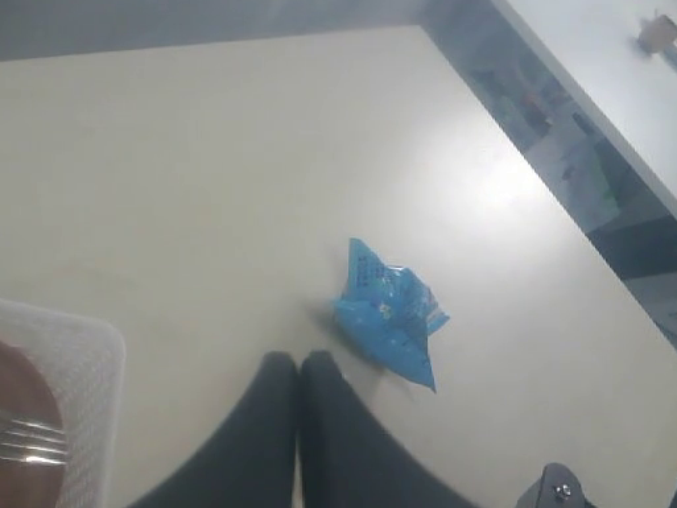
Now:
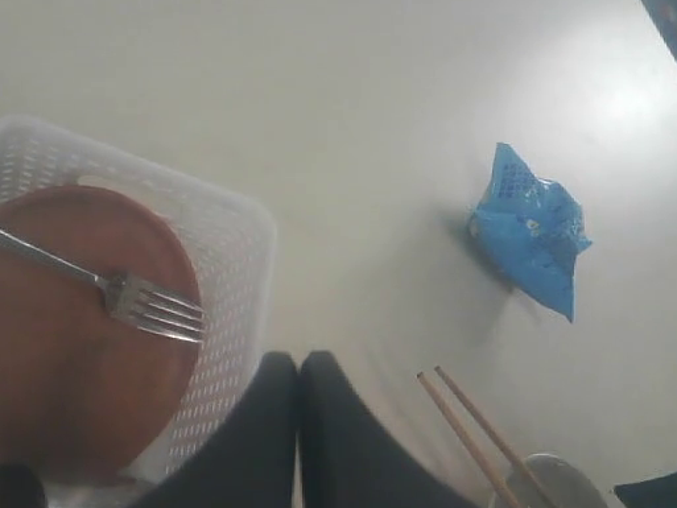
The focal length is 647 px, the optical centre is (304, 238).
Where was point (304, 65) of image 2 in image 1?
[165, 189]
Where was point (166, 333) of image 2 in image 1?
[27, 458]
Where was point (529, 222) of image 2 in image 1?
[382, 306]
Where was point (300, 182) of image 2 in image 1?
[167, 296]
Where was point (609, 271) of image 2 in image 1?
[473, 342]
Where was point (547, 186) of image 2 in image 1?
[397, 272]
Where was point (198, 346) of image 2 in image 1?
[62, 467]
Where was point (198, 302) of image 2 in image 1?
[60, 424]
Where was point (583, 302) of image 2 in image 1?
[452, 375]
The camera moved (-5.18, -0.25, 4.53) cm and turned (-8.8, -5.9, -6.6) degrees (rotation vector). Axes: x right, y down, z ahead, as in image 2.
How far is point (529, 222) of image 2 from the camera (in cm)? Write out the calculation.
Same point in image 1: (382, 306)
Lens distortion: small
Corrected for the turn = (382, 306) rotated by (8.8, 5.9, 6.6) degrees = (447, 219)
Disparity in x = 447 − 529 = -82 px
Pixels from centre = 447 − 304 = 143 px
Depth = (focal length × move right − pixels from centre × move ahead) ÷ disparity = (647 × (-5.18) − 143 × 4.53) ÷ (-82) = (-3351.46 − 647.79) ÷ (-82) = -3999.25 ÷ (-82) = 48.8 cm
